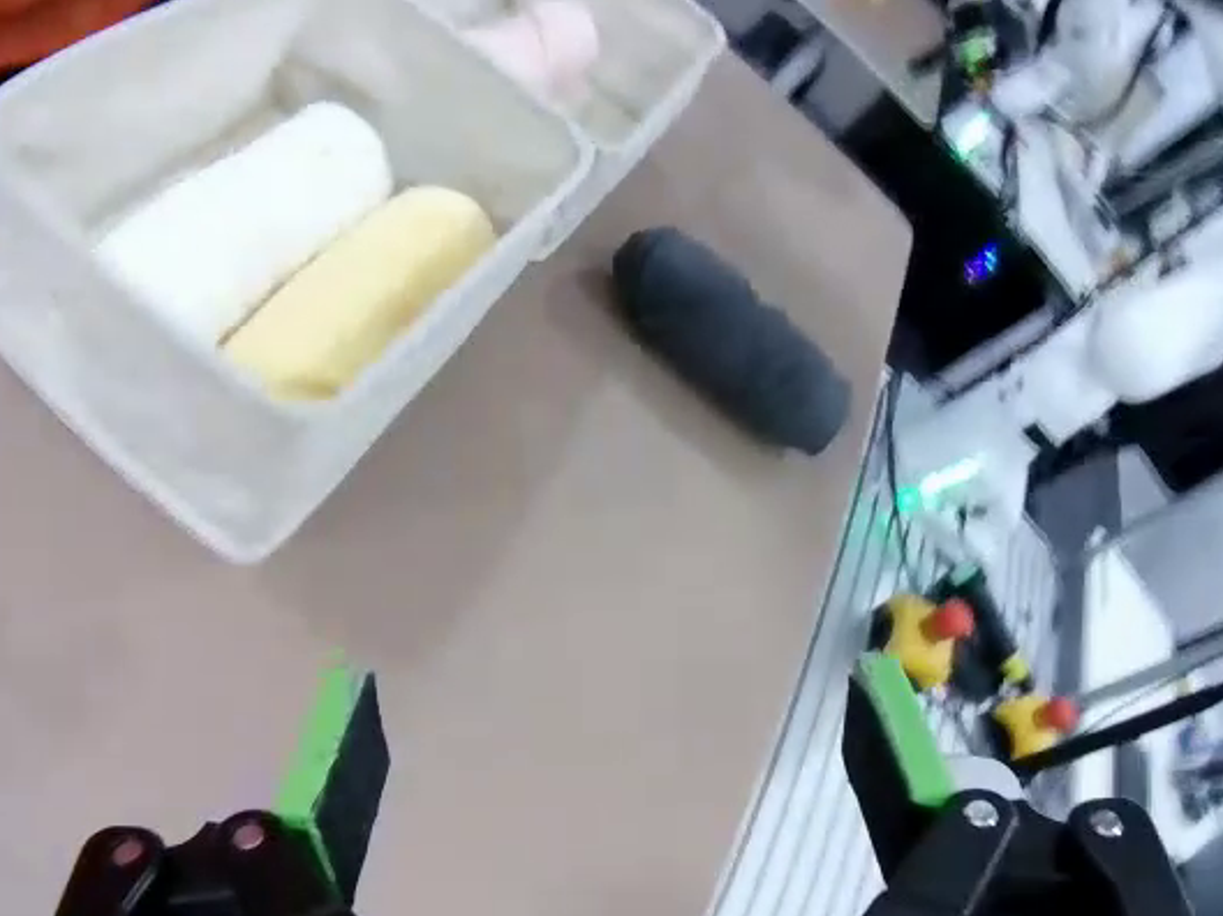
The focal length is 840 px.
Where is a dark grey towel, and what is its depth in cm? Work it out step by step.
Pixel: (734, 345)
Edge pixels: (622, 245), (833, 436)
Size in the image = sqrt((833 - 622)^2 + (436 - 245)^2) = 285 px
True size ≈ 21.0 cm
Distance = focal length * true size / size in the image = 840 * 21.0 / 285 = 61.9 cm
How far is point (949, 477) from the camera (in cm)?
96.6
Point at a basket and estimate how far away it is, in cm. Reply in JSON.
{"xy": [149, 100], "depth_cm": 38.2}
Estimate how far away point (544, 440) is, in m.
0.529
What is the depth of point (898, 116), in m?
1.719
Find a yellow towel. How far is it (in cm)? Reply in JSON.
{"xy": [329, 322], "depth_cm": 39.1}
